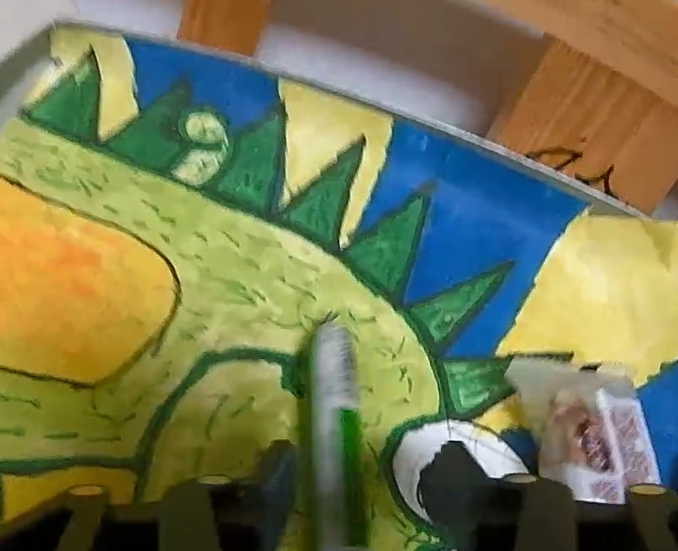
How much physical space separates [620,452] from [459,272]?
0.338 ft

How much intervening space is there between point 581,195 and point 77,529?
248mm

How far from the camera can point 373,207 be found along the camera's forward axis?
252mm

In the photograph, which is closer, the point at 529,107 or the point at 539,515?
the point at 539,515

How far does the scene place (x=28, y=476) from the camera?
0.16 m

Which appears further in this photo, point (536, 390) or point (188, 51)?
point (188, 51)

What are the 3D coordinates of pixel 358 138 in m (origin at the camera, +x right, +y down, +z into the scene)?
(0.008, -0.061, 0.257)

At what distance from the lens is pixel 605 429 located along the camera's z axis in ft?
0.60

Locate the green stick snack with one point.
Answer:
(335, 460)

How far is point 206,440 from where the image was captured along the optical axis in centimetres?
18.3

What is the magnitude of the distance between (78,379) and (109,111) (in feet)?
0.42

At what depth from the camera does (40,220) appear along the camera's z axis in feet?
0.70

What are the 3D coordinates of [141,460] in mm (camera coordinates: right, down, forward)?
(-64, 58, 173)

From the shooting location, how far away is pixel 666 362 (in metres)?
0.24

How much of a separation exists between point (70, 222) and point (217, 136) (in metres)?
0.07

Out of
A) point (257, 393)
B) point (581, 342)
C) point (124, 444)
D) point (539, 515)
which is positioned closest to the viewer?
point (539, 515)

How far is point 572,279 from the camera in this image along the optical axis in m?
0.26

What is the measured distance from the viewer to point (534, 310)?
0.812ft
